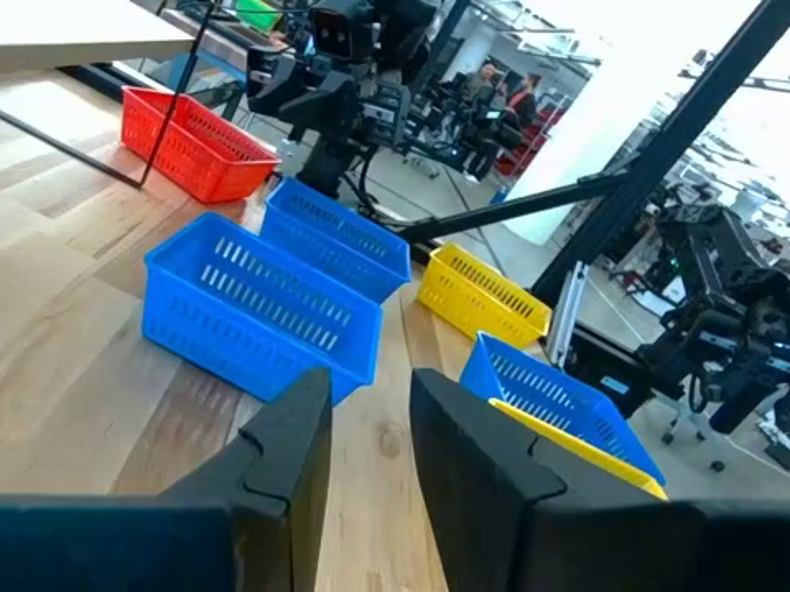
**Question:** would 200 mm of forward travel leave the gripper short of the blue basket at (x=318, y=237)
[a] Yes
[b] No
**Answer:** a

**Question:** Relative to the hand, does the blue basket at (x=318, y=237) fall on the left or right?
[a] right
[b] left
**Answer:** b

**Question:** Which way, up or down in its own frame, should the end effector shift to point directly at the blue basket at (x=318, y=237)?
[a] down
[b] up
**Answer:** a

